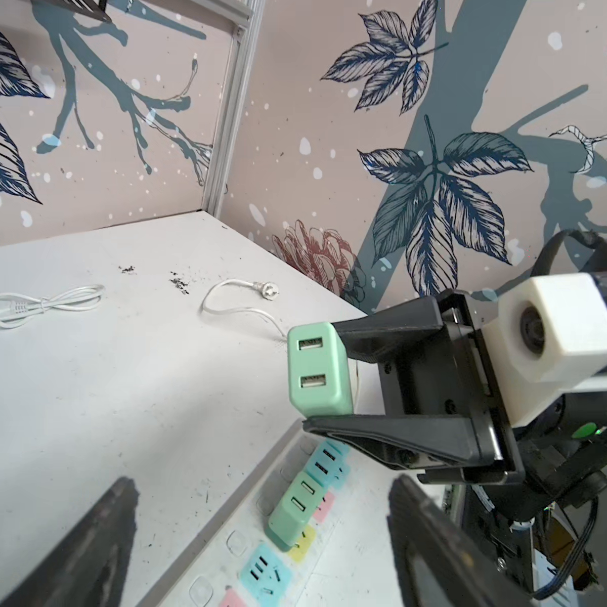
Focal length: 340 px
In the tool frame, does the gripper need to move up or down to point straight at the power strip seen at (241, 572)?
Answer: Down.
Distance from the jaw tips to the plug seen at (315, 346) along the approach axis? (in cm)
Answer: 8.3 centimetres.
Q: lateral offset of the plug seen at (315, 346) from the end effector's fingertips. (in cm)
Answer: Right by 3.0 centimetres.
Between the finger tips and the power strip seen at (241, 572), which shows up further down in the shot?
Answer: The power strip seen at (241, 572).
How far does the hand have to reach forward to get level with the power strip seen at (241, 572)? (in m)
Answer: 0.089 metres.
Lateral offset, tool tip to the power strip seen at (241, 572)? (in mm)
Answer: Left by 14 millimetres.
